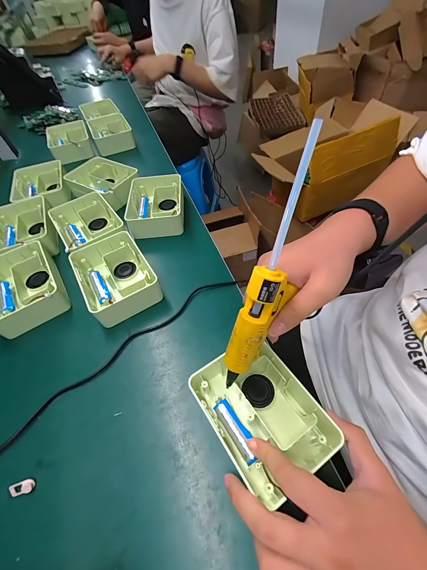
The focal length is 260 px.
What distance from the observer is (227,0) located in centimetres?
82.7

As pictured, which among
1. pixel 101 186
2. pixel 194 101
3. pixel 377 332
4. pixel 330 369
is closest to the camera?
pixel 377 332

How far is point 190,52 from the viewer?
0.95 m

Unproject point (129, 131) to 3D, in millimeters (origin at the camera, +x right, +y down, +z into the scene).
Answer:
(-232, -421, 706)

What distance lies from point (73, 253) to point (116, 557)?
0.39 meters

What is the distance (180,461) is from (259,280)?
22.3 centimetres

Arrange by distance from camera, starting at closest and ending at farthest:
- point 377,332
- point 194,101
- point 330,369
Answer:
point 377,332, point 330,369, point 194,101

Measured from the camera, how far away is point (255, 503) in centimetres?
21.7

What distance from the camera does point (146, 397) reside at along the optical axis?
330mm

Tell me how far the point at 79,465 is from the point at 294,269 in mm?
323

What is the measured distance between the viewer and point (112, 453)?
0.971 feet

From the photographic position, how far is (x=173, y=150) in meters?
1.15

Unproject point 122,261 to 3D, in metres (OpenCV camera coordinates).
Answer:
(-0.163, -0.041, 0.460)

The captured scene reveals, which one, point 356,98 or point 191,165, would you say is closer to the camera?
point 191,165

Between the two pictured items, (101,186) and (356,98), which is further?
(356,98)

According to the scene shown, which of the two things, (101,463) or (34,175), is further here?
(34,175)

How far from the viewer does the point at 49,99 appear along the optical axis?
1002 mm

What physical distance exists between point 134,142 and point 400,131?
873 millimetres

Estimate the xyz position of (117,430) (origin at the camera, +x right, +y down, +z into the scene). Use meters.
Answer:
(-0.115, 0.174, 0.309)

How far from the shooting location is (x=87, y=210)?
52.6 centimetres

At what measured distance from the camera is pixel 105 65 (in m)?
1.20

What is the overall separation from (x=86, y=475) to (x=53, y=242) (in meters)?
0.38

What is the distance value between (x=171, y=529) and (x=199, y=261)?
0.35 meters
